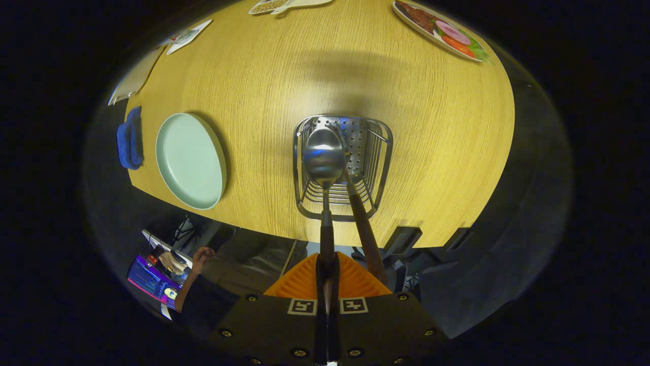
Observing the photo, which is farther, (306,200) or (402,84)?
(306,200)

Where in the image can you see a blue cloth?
(131,140)

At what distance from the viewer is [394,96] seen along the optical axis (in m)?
0.178

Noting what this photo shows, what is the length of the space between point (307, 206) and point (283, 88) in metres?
0.217

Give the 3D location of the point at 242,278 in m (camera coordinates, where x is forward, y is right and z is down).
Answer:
(0.337, -0.227, 0.270)

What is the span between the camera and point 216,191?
10.22 inches

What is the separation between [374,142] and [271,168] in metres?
0.160

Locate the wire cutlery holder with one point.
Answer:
[386, 152]

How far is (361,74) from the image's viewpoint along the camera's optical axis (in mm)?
166

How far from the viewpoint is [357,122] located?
19.8cm

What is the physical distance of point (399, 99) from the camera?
18.0 cm

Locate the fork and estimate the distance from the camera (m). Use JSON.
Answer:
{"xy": [361, 223], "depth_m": 0.140}

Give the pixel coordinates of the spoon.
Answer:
[323,158]

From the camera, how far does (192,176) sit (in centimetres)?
25.2

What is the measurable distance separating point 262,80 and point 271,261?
1.631 feet

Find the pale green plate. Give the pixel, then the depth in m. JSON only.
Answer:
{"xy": [191, 160], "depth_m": 0.235}

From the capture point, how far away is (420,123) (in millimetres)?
194

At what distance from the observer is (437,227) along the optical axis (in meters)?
0.292

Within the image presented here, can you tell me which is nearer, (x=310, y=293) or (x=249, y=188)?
(x=310, y=293)

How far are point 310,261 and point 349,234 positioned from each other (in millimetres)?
197

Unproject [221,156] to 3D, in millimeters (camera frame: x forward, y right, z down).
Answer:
(212, -164, -58)

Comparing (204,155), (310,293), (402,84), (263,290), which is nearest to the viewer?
(310,293)
